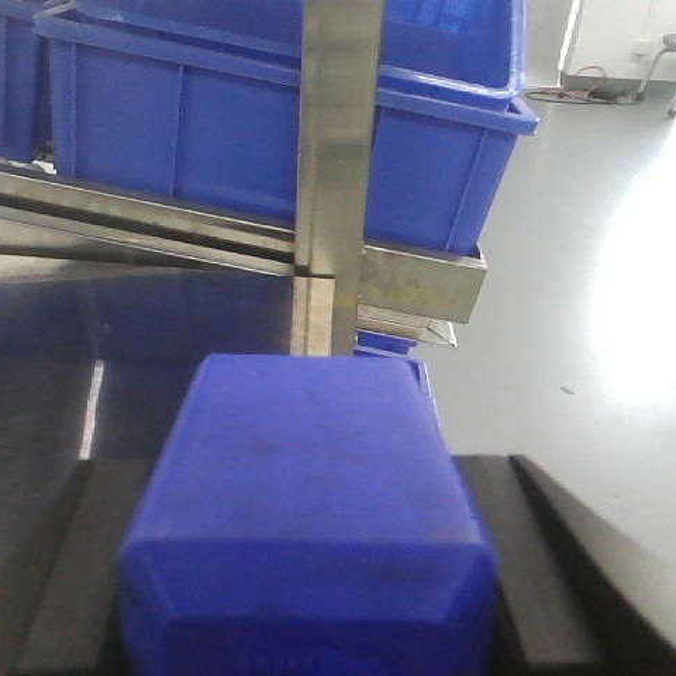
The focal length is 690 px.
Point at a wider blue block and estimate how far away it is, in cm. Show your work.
Position in the image: (306, 538)
Edge pixels: (135, 516), (476, 516)
Size in pixels = 476 − 135 = 341 px
Actual size ≈ 3.8 cm
Distance from the camera = focal length × actual size ÷ size in pixels = 690 × 3.8 ÷ 341 = 7.7 cm
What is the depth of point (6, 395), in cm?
48.2
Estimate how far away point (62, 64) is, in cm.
65.0
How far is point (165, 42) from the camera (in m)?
0.629
